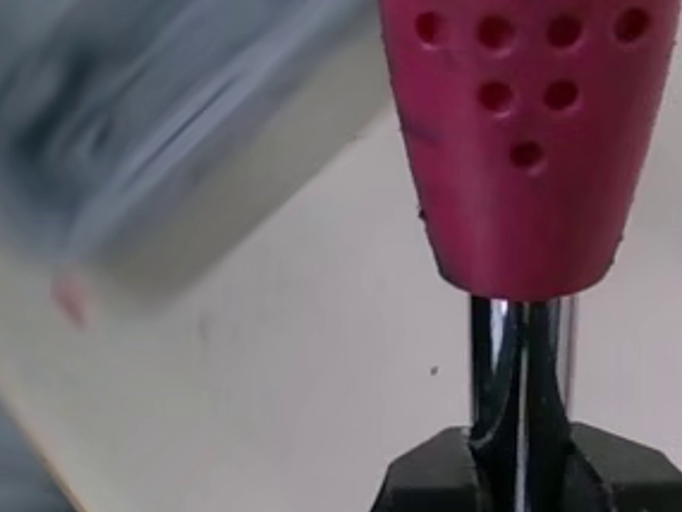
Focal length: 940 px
- Along the viewing direction, how far away is the spot at pixel (520,462)?
- Around 89 millimetres.
- Depth-wise, the spot at pixel (10,185) or the spot at pixel (544,99): which comes first?
- The spot at pixel (544,99).
- which is nearer, the spot at pixel (197,192) or the spot at pixel (618,199)
- The spot at pixel (618,199).
- How far is it from the spot at pixel (10,185) over to the spot at pixel (293,75)?
- Around 67 millimetres.
